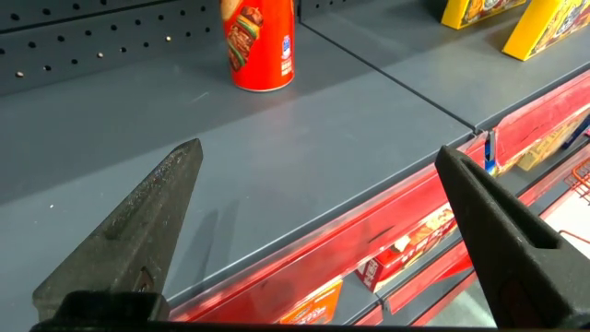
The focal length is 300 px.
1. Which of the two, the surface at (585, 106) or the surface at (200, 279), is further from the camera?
surface at (585, 106)
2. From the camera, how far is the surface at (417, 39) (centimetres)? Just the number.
39.9
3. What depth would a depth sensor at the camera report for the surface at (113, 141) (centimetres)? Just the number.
27.3
